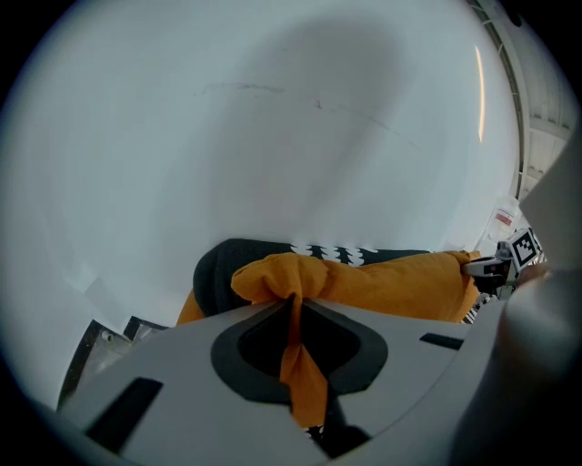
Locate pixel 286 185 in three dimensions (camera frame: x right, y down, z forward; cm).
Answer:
(-1.1, -8.5, 24.2)

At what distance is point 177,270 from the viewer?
0.277m

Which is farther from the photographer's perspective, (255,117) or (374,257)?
(374,257)

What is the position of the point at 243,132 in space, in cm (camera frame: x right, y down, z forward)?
(-8.0, -16.1, 18.6)

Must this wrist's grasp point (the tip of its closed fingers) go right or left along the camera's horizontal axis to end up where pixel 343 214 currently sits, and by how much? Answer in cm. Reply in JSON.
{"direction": "right", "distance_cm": 10.4}

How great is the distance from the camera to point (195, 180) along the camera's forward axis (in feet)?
0.672

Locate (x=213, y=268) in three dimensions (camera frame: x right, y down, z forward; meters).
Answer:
(-0.151, 0.068, 0.235)

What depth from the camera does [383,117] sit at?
201mm

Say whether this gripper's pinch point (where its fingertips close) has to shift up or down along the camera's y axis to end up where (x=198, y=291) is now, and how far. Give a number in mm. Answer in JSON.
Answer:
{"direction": "down", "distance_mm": 59}

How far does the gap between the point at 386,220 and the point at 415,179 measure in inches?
5.52

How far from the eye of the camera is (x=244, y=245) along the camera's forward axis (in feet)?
0.847

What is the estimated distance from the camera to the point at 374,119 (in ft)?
0.663

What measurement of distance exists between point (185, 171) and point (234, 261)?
0.609 feet

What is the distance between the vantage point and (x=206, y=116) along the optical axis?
0.524ft

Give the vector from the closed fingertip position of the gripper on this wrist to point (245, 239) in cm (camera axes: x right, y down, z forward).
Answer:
(-10.3, -3.8, 15.6)

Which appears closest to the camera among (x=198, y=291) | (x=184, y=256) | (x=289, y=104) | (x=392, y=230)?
(x=289, y=104)

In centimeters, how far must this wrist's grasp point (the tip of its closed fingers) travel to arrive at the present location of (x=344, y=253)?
22.3

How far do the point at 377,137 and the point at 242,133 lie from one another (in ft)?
0.851

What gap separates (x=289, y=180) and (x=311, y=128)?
0.099 metres

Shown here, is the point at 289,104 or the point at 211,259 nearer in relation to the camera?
the point at 289,104

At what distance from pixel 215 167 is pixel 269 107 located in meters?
0.133

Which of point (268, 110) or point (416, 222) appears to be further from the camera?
point (416, 222)

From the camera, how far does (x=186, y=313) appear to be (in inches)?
8.01

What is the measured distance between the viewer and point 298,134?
0.203m

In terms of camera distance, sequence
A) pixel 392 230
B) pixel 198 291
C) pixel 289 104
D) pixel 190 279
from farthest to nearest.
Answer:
pixel 392 230
pixel 190 279
pixel 198 291
pixel 289 104

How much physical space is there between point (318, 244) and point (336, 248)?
4.1 cm

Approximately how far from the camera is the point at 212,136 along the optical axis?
0.178 metres
